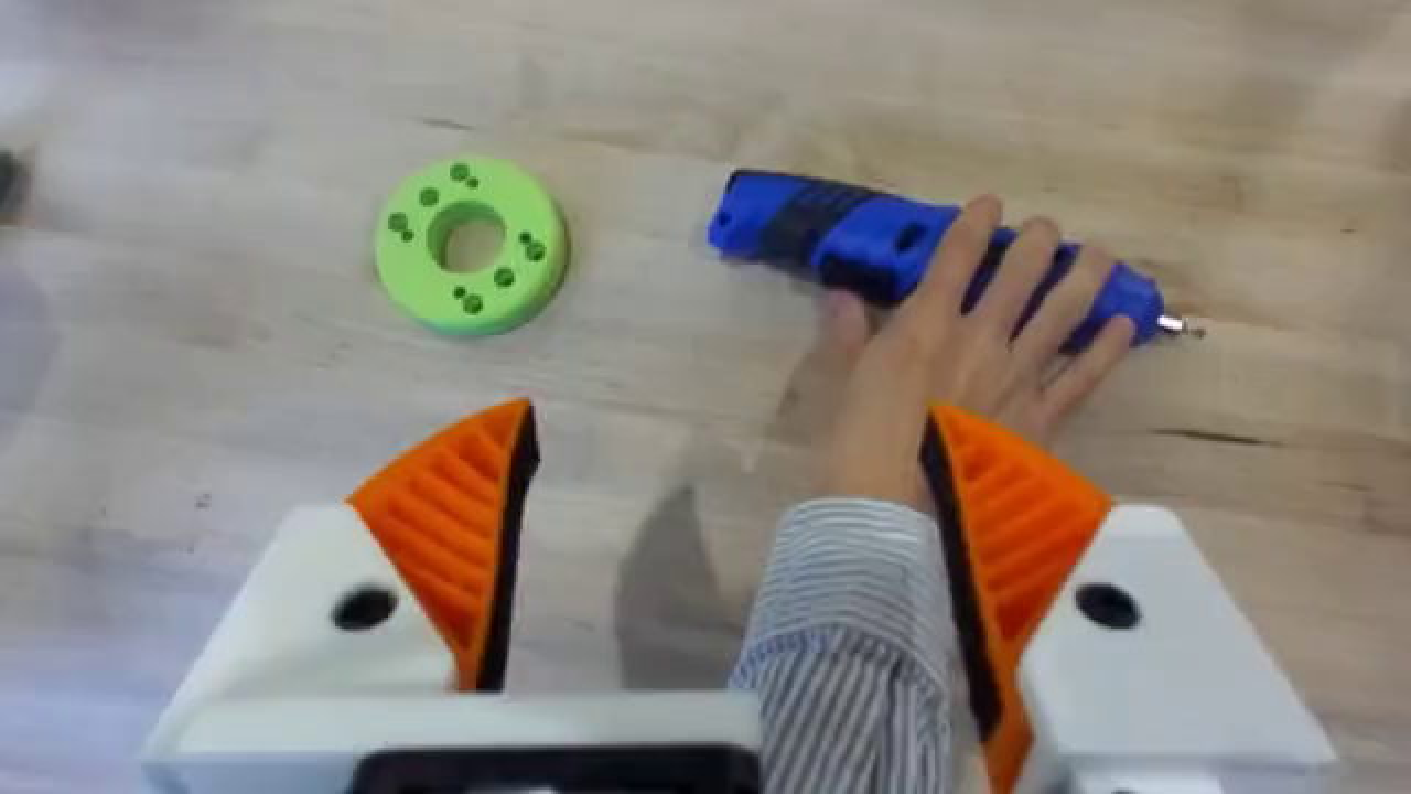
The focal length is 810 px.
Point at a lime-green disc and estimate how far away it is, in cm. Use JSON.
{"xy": [481, 301], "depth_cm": 37.2}
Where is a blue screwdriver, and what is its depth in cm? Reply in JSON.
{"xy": [841, 232], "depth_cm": 34.5}
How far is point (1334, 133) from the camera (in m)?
0.433
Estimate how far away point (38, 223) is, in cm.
36.6
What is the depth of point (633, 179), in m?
0.394
